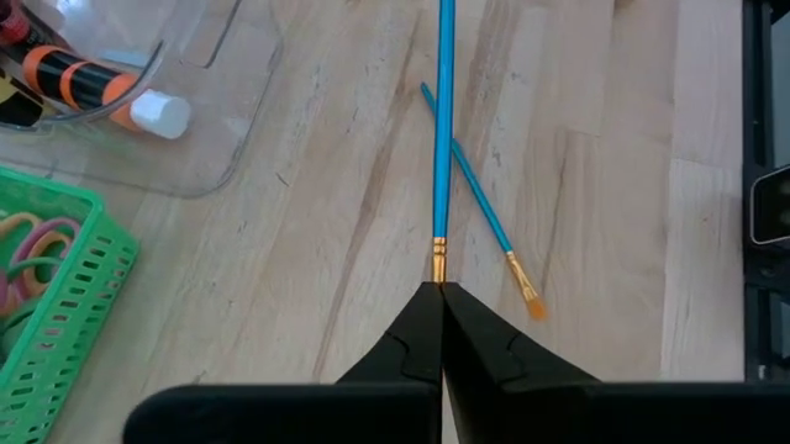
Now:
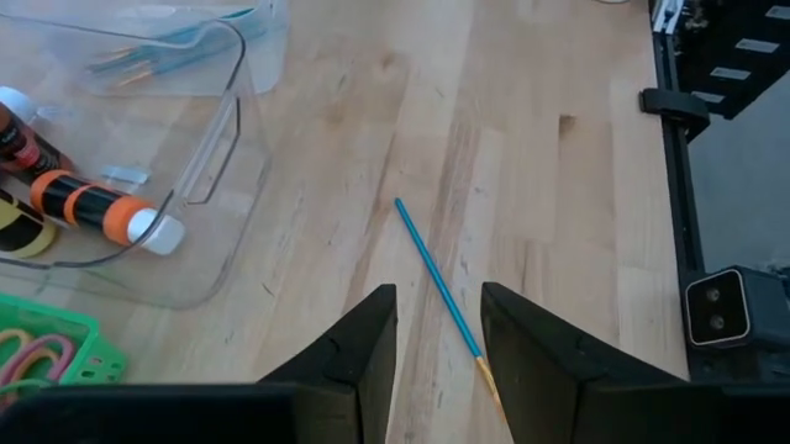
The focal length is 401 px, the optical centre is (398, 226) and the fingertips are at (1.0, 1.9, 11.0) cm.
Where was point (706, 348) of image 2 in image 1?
[769, 247]
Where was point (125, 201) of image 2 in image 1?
[122, 79]
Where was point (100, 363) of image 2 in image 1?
[110, 243]
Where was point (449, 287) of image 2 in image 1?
[479, 179]
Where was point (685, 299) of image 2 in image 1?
[750, 195]
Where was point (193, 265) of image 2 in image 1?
[202, 152]
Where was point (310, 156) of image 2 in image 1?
[326, 37]
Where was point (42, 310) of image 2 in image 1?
[48, 185]
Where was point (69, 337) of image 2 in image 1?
[78, 219]
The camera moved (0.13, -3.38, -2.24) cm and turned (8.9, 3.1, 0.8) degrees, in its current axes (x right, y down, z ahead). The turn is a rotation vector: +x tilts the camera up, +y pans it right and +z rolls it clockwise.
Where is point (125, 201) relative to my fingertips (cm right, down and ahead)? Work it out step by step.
In image 1: (122, 79)
Lens distortion: small
Without the rotation = (122, 79) rotated by (-8.9, -3.1, -0.8) degrees = (100, 146)
Shift in y = 146 - 201 = -55 px
Pixels from centre = 146 - 226 = -80 px
Depth = (focal length · move down - pixels from centre · move ahead) / shift = (401 · (-3.38) - (-80) · (-2.24)) / (-55) = (-1355.38 - 179.2) / (-55) = -1534.58 / (-55) = 27.9 cm
Right of the camera ≈ -19.2 cm
Down from the camera ≈ -1.7 cm
Offset = (right, down, depth) - fingertips = (-19.2, -1.7, 27.9) - (1.0, 1.9, 11.0) = (-20.2, -3.6, 16.9) cm
Is that point where the fingertips would close? no
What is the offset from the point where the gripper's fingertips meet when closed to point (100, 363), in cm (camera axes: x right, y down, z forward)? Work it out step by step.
In image 1: (110, 243)
Lens distortion: small
Without the rotation = (110, 243) rotated by (-8.9, -3.1, -0.8) degrees = (70, 313)
Shift in y = 313 - 363 = -50 px
Pixels from centre = 313 - 226 = 87 px
Depth = (focal length · move down - pixels from centre · move ahead) / shift = (401 · (-3.38) - 87 · (-2.24)) / (-50) = (-1355.38 - (-194.88)) / (-50) = -1160.5 / (-50) = 23.2 cm
Right of the camera ≈ -17.5 cm
Down from the camera ≈ 8.1 cm
Offset = (right, down, depth) - fingertips = (-17.5, 8.1, 23.2) - (1.0, 1.9, 11.0) = (-18.5, 6.2, 12.2) cm
Is that point where the fingertips would close? no
